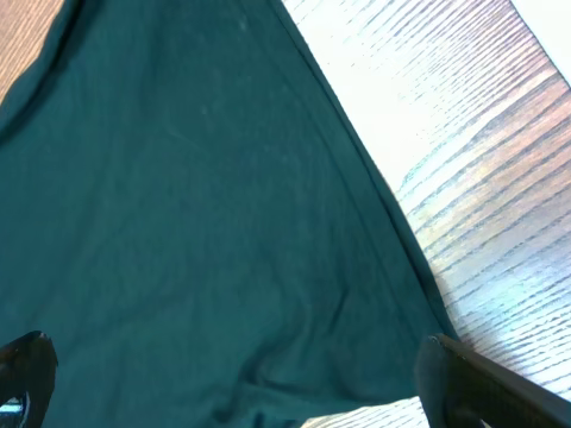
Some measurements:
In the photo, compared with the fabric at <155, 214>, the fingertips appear lower.
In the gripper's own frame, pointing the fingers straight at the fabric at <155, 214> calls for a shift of 6.9 cm to the left and 6.7 cm down.
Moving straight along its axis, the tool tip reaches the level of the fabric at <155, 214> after 22.7 cm.
